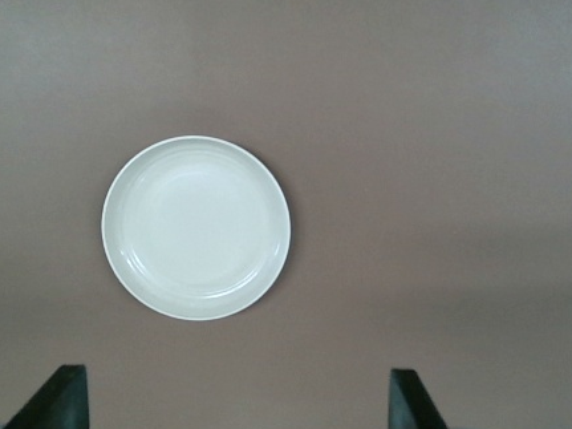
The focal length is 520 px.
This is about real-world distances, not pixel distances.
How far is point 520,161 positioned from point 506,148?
0.072 ft

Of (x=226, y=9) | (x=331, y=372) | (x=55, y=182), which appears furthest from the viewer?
(x=331, y=372)

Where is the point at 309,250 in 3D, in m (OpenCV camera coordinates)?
(0.026, 0.039, 0.569)

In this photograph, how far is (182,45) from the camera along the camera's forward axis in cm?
52.8

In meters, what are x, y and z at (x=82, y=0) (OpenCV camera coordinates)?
(-0.211, -0.223, 0.519)

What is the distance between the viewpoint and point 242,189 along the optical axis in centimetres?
54.9

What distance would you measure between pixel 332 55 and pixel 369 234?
19.6cm

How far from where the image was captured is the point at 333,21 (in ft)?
1.717

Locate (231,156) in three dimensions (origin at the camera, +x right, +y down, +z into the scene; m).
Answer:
(-0.057, -0.061, 0.533)

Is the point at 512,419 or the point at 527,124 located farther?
the point at 512,419

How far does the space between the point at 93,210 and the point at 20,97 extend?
0.469 ft

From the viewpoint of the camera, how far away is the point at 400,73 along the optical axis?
0.533m

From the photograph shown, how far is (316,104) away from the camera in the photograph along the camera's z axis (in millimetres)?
539

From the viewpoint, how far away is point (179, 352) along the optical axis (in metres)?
0.593

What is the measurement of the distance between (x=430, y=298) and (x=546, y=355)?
0.492 feet

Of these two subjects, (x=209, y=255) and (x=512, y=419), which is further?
(x=512, y=419)

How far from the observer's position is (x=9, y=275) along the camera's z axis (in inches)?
22.69

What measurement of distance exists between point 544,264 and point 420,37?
11.17 inches

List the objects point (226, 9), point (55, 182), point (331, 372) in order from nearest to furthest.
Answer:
point (226, 9) < point (55, 182) < point (331, 372)

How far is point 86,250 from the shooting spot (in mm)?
570

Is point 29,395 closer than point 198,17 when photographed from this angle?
No

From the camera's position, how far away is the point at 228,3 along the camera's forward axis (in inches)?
20.47

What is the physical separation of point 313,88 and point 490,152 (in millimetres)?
201
